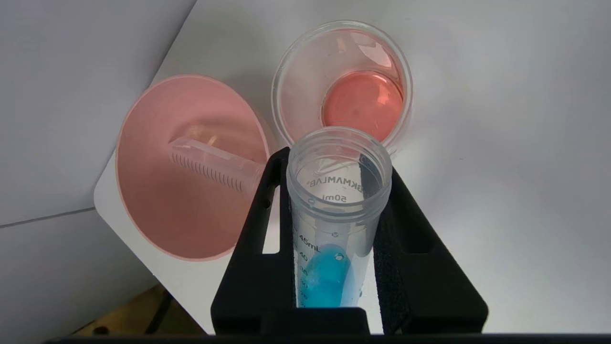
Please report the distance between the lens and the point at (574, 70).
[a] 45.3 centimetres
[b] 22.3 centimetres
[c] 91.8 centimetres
[b]
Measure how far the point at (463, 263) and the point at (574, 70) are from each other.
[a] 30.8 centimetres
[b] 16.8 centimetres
[b]
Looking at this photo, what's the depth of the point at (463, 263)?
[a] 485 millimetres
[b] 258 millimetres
[b]
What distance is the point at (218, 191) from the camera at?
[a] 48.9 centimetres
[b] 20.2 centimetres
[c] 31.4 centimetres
[c]
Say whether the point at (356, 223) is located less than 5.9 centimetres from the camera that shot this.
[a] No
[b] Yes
[a]
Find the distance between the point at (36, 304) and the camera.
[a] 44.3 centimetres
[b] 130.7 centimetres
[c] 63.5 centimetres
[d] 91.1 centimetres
[a]
